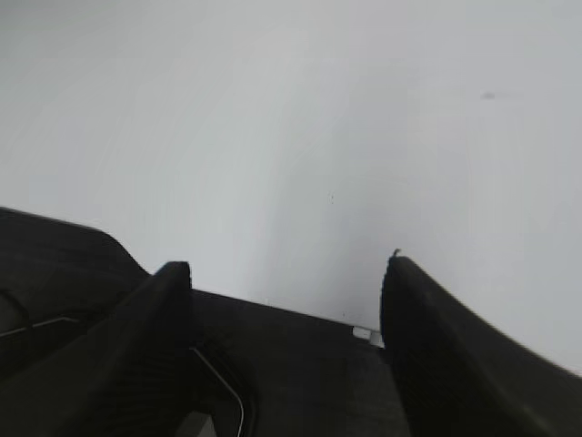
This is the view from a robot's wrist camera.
How far apart, point to point, are the surface at 129,35 and the surface at 386,196? about 23.2 centimeters
Next, the distance between the surface at 105,219 and the surface at 237,196. about 9.3 centimeters
Ranking the surface at 522,315 and the surface at 129,35 by distance from the camera, which comes out farther? the surface at 129,35
Need depth of the surface at 105,219 from the camera. about 31.2 centimeters
